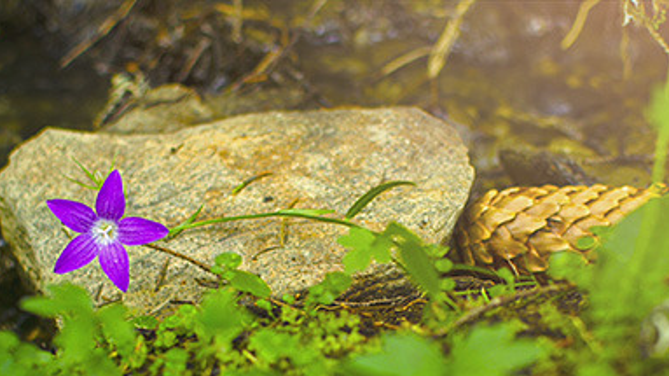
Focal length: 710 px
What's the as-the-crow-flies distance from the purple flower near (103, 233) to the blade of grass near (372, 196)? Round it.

9 centimetres

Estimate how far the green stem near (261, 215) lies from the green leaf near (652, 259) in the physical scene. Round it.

12 centimetres

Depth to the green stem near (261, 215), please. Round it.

24 centimetres

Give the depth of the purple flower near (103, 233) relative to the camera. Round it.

24 centimetres

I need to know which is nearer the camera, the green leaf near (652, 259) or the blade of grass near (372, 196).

The green leaf

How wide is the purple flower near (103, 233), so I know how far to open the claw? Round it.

4 centimetres

